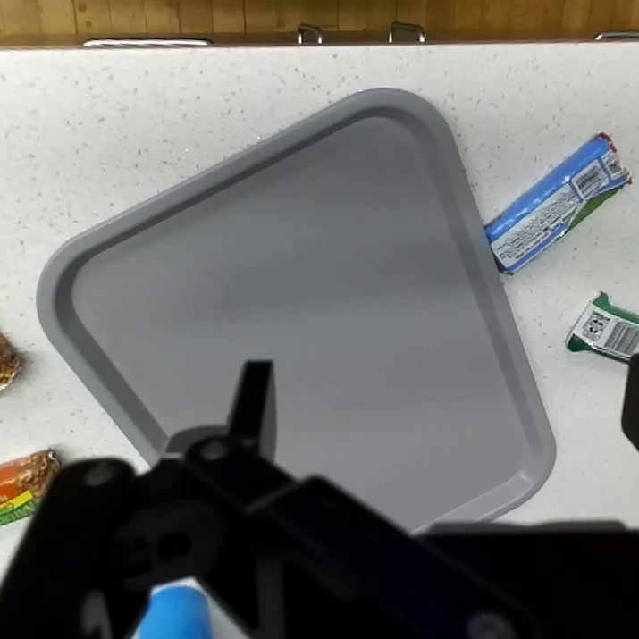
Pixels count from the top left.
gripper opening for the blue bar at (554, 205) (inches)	1.8
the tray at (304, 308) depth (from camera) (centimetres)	49.0
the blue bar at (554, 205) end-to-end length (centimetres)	11.6
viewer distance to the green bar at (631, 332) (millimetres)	555
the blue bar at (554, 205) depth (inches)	19.0
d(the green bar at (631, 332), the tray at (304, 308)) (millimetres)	284
